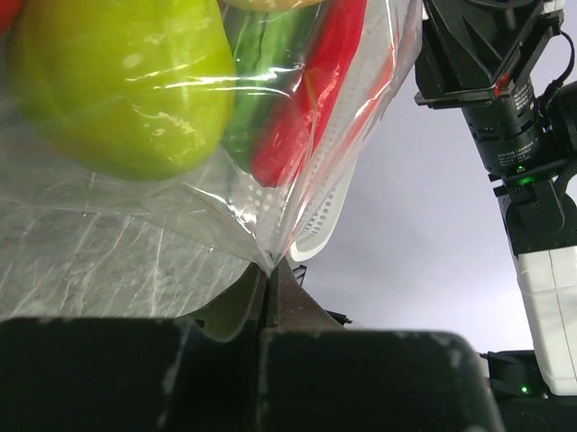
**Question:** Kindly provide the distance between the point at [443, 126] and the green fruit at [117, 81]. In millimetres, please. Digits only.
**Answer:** 742

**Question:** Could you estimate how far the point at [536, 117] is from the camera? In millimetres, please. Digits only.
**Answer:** 307

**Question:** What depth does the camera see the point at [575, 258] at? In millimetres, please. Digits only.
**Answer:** 332

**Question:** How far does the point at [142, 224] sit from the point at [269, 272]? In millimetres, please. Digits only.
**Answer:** 181

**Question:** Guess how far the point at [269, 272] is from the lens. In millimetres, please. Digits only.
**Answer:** 119

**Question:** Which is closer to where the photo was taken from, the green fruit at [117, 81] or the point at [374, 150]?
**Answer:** green fruit at [117, 81]

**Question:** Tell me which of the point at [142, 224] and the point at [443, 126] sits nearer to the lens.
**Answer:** point at [142, 224]

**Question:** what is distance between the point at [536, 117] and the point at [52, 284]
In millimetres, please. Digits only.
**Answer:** 396

